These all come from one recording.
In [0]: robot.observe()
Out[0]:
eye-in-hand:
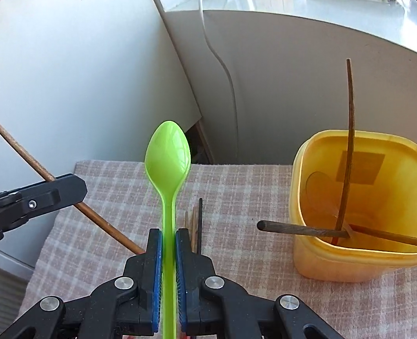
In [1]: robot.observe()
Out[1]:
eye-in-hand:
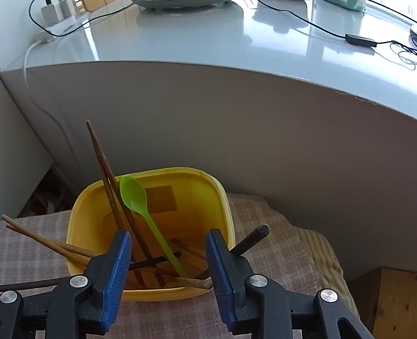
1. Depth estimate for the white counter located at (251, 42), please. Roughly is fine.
I'd estimate 29 cm.
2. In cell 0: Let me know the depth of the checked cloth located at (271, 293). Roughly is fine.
The camera is 25 cm from the checked cloth located at (271, 293).
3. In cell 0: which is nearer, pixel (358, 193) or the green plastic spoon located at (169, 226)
Pretty sure it's the green plastic spoon located at (169, 226).
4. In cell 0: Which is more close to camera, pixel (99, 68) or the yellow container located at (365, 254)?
The yellow container located at (365, 254).
